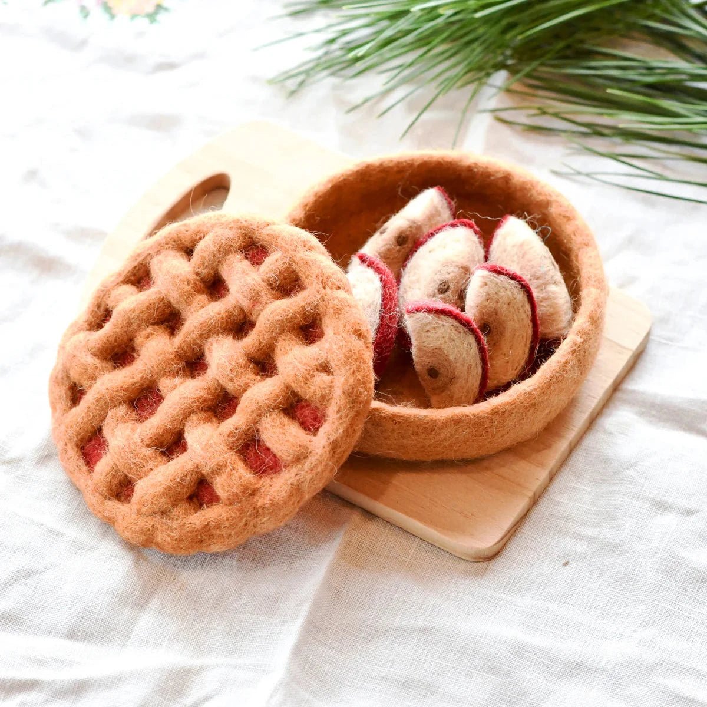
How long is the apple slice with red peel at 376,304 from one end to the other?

It measures roughly 5.6 cm.

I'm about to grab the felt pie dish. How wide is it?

It measures about 14.6 cm.

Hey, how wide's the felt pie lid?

The felt pie lid: about 15.0 cm.

